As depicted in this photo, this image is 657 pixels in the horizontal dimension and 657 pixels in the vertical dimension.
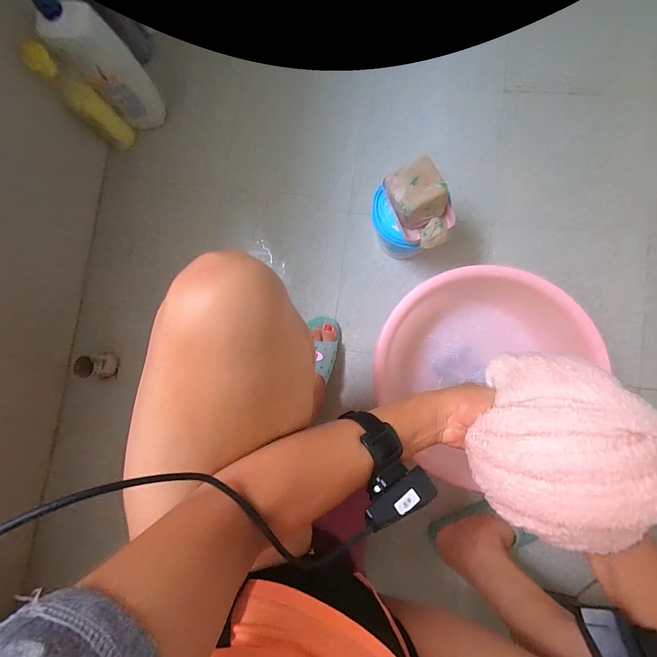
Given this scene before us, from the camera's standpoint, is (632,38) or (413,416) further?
(632,38)

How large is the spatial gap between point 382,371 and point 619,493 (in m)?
0.329

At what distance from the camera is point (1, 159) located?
51.1 cm

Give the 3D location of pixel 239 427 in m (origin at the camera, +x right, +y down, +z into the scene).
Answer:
(-0.069, 0.076, 0.245)

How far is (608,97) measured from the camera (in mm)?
628

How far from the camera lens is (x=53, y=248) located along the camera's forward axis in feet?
2.013

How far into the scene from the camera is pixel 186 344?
8.47 inches

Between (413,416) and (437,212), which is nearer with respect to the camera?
(413,416)

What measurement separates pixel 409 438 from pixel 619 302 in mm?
590

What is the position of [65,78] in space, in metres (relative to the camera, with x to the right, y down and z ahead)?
(-0.498, -0.472, 0.599)

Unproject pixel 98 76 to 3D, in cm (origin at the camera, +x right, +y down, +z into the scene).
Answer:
(-43.8, -47.8, 60.2)

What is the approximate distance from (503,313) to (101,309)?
0.885 metres

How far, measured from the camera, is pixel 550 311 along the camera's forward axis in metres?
0.546

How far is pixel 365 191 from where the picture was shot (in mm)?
673

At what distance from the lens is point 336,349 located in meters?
0.636

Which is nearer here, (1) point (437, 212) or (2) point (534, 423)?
(2) point (534, 423)

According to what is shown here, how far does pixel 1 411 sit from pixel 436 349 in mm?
713

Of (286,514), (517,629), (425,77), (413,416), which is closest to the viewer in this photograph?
(286,514)

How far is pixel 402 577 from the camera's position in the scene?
58.6 cm

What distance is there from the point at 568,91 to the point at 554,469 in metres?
0.775

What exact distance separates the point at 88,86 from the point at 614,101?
3.400ft

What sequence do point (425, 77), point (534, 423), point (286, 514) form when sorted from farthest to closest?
point (425, 77)
point (534, 423)
point (286, 514)

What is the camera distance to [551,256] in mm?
631
